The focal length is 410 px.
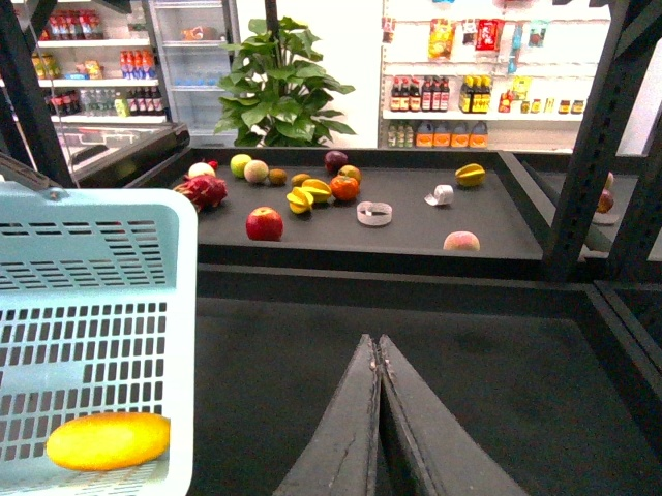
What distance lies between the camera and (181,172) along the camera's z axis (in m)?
1.467

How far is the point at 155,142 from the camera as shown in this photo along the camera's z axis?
1.413 m

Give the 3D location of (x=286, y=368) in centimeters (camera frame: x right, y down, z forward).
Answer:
(-7.4, 18.8, 67.2)

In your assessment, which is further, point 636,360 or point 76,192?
point 636,360

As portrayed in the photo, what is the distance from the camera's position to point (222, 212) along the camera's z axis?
1.195 metres

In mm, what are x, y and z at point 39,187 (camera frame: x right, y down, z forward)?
(-265, -60, 371)

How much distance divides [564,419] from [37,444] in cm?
67.0

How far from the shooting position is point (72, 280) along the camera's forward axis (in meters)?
0.501

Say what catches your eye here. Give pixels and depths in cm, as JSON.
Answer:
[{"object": "basket", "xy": [94, 311], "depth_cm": 52.6}, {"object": "mango", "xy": [109, 441], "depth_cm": 40.1}]

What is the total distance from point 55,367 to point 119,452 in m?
0.165

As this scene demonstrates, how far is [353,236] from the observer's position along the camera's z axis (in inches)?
41.59

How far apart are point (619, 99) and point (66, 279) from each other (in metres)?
0.787

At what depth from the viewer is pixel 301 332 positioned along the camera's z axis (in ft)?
2.433

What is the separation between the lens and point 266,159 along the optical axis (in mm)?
1513

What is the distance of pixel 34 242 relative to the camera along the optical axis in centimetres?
42.5

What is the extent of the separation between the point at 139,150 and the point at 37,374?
1017mm

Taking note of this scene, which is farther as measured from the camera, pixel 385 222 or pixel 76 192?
pixel 385 222

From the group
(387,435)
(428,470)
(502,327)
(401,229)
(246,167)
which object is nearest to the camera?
(428,470)
